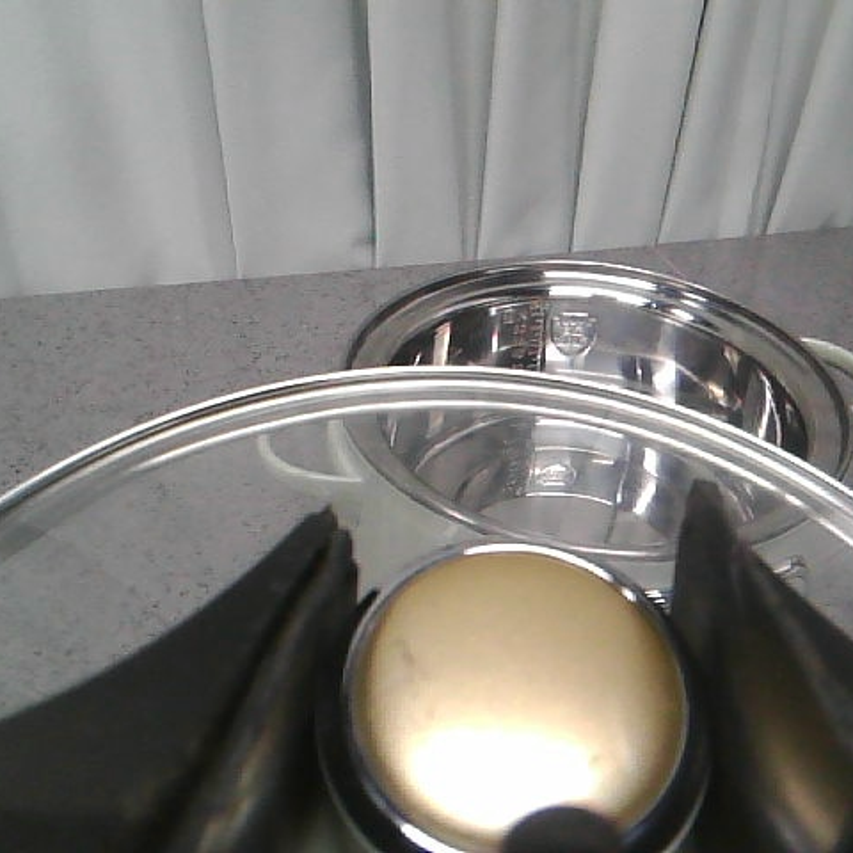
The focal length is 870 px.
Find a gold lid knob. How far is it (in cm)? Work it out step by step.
Pixel: (514, 688)
Edge pixels: (350, 719), (678, 666)
Size in pixels = sqrt((678 - 350)^2 + (719 - 666)^2) = 332 px
Real size: about 3.7 cm
Depth = focal length * real size / size in pixels = 870 * 3.7 / 332 = 9.7 cm
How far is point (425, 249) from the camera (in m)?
0.78
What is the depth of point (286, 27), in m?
0.64
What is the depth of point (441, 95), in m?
0.70
